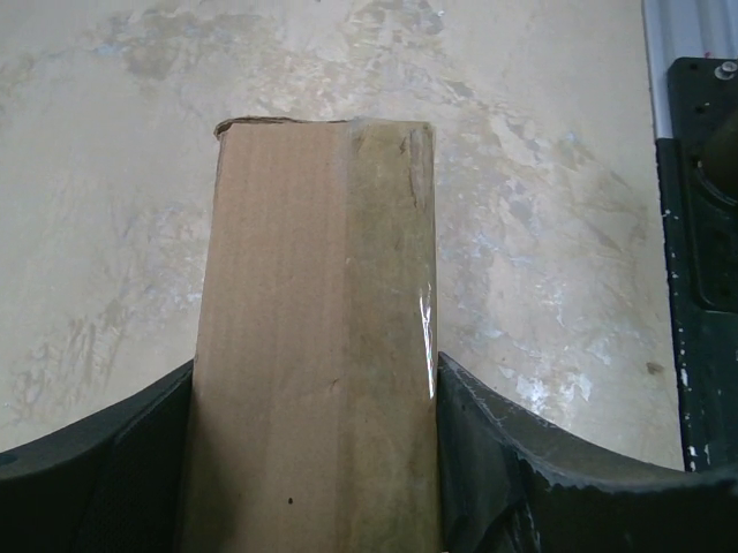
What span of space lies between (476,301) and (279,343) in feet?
0.748

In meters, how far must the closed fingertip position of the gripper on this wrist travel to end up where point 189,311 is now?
0.210

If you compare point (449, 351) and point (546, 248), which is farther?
point (546, 248)

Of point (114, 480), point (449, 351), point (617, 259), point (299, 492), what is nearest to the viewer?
point (114, 480)

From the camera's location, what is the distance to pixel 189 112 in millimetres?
388

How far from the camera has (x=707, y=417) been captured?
0.975ft

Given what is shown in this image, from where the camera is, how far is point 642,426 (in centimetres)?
30.0

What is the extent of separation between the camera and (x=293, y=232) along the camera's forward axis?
5.21 inches

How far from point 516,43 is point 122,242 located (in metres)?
0.346

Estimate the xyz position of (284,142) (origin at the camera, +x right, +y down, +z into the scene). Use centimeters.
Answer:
(-2.5, -3.9, 14.3)

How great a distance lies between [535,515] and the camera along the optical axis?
0.070 metres

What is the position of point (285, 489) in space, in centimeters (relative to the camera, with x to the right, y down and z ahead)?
(-1.9, 4.8, 11.0)

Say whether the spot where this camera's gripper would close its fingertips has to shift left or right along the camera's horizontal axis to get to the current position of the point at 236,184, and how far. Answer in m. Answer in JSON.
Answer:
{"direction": "left", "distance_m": 0.023}

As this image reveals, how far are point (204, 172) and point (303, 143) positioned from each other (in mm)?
252

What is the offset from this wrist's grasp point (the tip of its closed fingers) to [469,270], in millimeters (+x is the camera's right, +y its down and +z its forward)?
(82, -30, 191)

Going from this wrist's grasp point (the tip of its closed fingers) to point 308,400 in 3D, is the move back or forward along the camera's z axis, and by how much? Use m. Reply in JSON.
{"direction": "back", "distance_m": 0.031}

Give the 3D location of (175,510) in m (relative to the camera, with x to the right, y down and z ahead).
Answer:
(-0.044, 0.054, 0.110)

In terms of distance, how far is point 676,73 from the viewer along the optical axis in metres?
0.381

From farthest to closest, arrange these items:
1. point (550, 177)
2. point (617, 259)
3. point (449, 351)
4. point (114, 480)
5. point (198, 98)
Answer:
point (198, 98), point (550, 177), point (617, 259), point (449, 351), point (114, 480)

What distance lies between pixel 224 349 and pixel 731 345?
0.323 m

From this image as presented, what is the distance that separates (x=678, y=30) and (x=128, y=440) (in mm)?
492

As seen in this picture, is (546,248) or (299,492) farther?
(546,248)

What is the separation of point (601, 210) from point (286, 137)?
28.1cm

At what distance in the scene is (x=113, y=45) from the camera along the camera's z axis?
415 mm

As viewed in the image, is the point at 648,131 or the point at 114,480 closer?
the point at 114,480

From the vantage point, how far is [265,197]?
0.447ft

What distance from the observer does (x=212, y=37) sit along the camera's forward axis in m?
0.416
